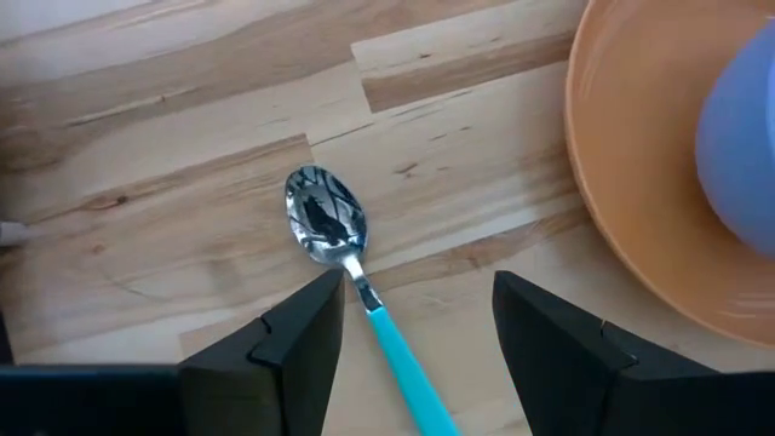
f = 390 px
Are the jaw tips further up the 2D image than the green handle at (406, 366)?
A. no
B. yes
B
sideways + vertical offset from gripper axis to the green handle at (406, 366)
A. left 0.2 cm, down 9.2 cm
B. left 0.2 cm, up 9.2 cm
A
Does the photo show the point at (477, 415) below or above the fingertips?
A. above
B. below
B
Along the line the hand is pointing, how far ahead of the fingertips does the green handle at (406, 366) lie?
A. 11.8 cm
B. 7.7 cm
B
